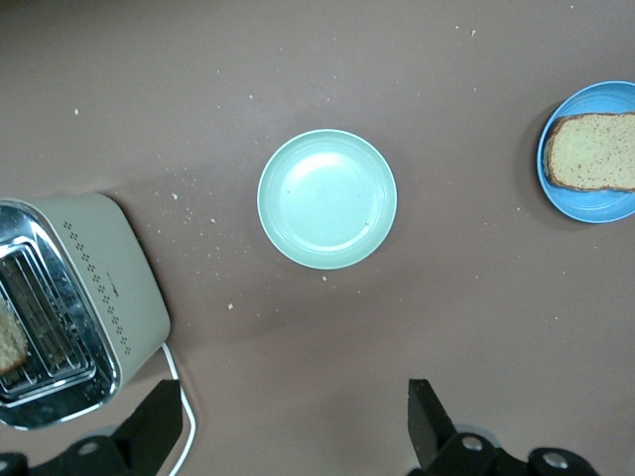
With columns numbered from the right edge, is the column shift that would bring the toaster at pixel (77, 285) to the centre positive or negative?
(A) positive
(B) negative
B
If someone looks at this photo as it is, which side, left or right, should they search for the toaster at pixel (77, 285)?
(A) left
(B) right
A
